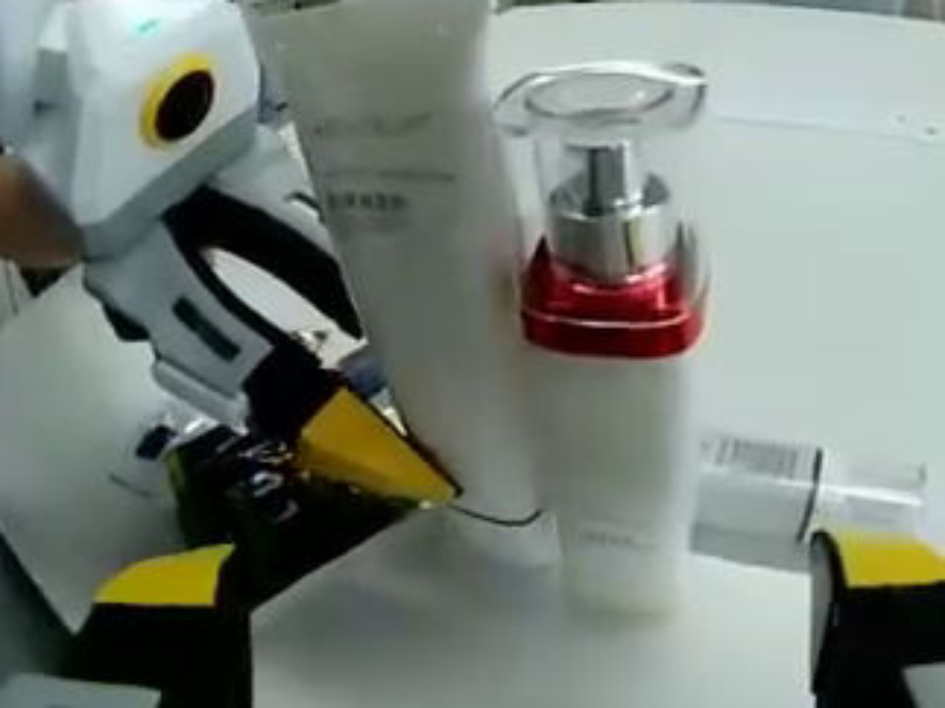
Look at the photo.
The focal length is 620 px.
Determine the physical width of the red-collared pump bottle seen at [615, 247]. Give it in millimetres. 34 millimetres
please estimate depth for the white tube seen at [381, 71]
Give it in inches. 4.6 inches
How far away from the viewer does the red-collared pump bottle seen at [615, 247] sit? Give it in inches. 4.5 inches
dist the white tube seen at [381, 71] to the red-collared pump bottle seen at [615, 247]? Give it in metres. 0.058 metres
